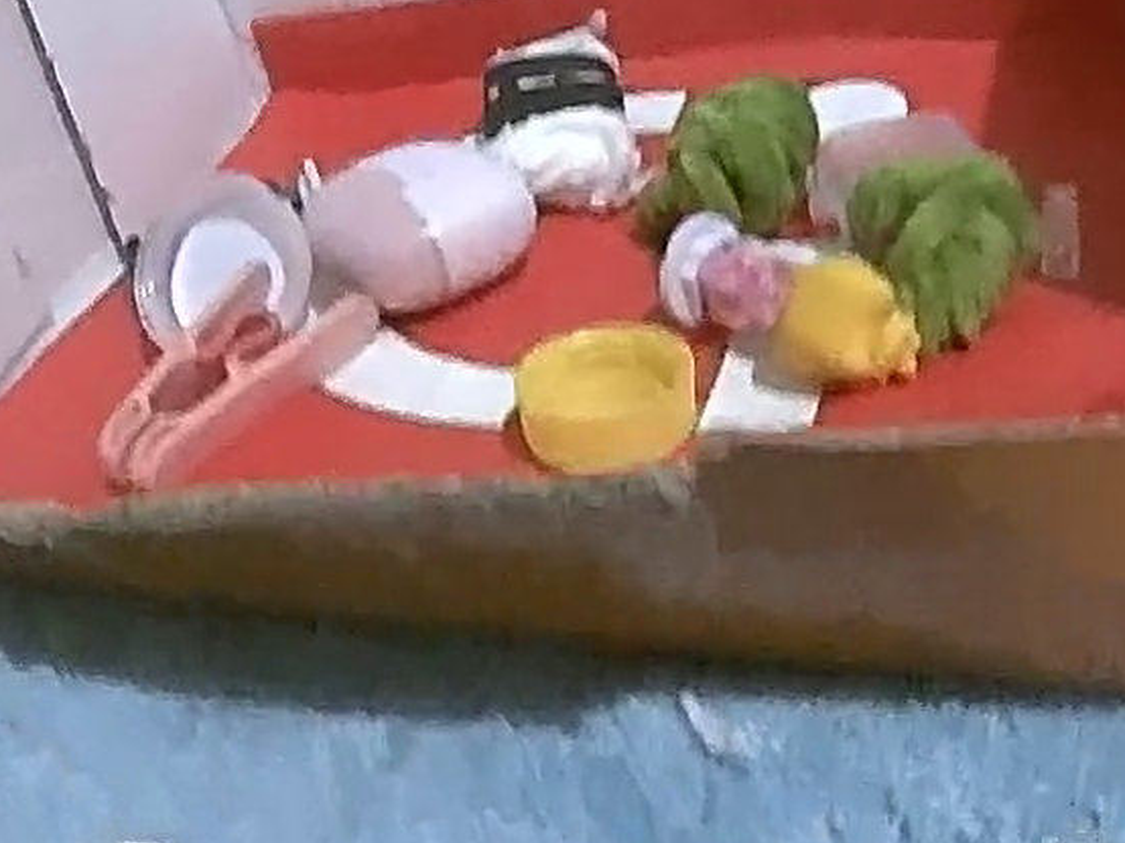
If the yellow cap seen at (606, 401) should be pushed away from the yellow toy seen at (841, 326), do the fingers go on its left or right side in the camera image?
=> right
If the yellow toy were nudged slightly leftward in the image, would it get farther sideways from the yellow cap seen at (606, 401)?
=> no
